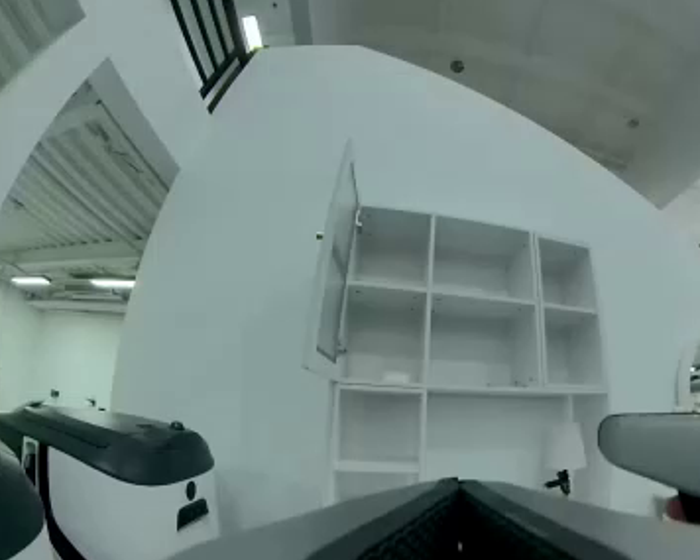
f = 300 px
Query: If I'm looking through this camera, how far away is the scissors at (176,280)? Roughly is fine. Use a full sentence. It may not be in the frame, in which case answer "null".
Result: null
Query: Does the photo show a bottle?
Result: no
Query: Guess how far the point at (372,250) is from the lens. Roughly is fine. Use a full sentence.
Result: From where the picture was taken, the point at (372,250) is about 1.3m away.
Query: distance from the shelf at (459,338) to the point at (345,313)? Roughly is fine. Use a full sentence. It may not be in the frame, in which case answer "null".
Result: The 3D distance between the shelf at (459,338) and the point at (345,313) comes to 0.5m.
